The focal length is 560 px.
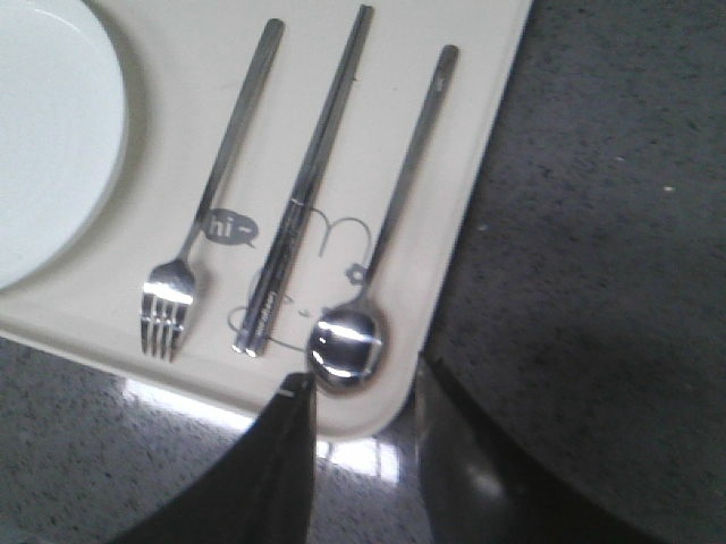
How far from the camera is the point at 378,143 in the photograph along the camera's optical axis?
0.286 m

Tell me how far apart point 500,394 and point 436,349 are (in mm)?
36

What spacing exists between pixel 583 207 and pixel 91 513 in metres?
0.282

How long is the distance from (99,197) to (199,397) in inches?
4.34

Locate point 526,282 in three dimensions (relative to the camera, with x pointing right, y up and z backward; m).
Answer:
(0.080, -0.011, -0.268)

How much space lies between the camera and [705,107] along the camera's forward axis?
0.270 m

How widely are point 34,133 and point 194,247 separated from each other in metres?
0.110

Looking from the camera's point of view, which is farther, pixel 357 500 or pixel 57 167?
pixel 57 167

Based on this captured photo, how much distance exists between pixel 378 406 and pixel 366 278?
0.061 metres

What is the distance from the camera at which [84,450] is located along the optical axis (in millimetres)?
281

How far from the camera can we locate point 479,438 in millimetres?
84

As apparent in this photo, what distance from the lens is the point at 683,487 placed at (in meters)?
0.248

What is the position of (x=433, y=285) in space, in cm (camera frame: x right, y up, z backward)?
(3.6, -1.3, -26.8)

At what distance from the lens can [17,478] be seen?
282mm

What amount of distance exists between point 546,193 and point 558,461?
0.125m

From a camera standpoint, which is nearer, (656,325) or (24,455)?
(656,325)

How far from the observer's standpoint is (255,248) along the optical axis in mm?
285

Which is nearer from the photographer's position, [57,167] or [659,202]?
[659,202]

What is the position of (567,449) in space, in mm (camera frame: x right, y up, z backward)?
(95, -87, -256)

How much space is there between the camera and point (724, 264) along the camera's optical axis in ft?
0.850

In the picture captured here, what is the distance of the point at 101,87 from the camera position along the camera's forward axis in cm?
29.4
